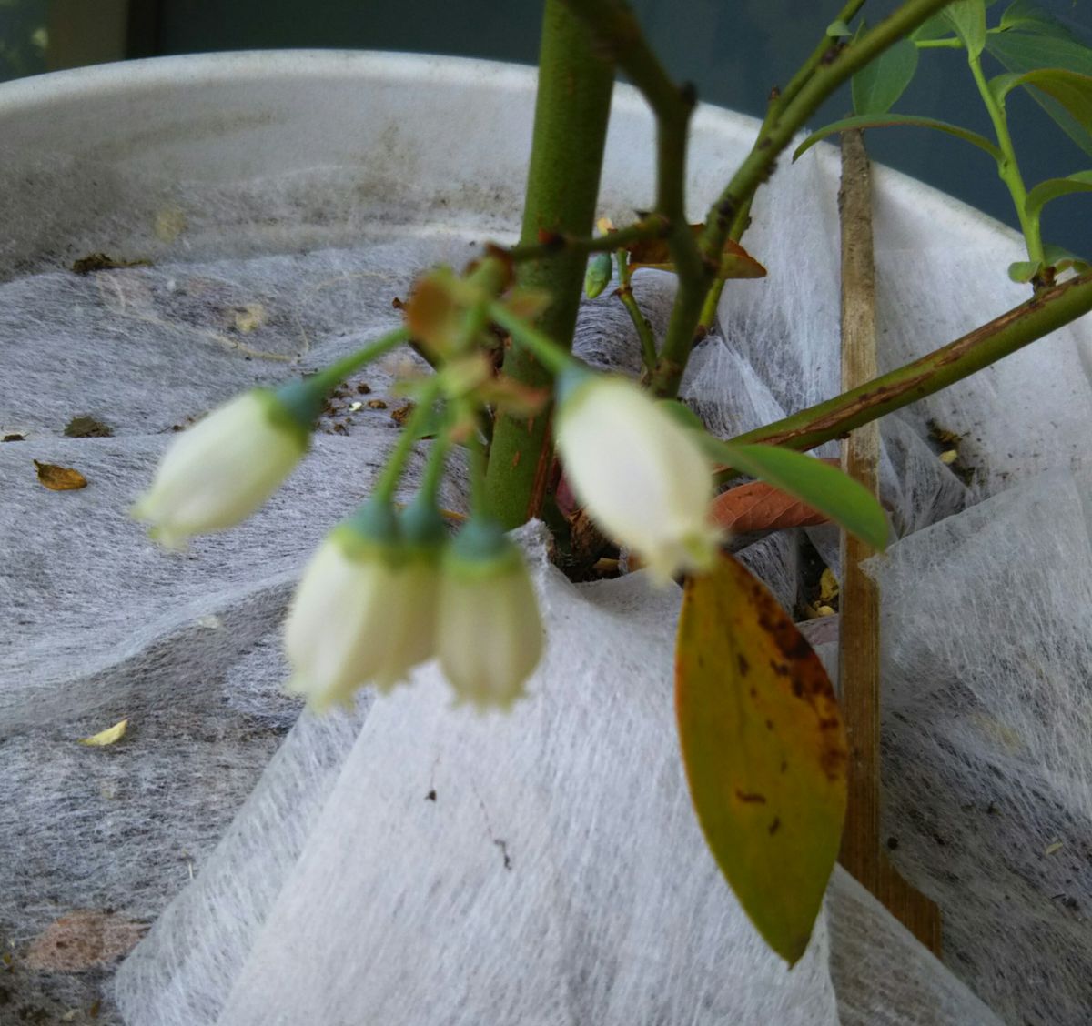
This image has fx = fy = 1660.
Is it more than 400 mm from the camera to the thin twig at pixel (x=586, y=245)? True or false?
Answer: false
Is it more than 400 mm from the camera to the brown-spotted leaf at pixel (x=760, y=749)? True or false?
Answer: false
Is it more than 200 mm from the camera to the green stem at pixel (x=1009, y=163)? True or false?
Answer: true
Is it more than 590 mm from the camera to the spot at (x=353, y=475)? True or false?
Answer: false
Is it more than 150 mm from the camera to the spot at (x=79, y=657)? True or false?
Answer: true
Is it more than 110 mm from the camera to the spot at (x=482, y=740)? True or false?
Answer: true
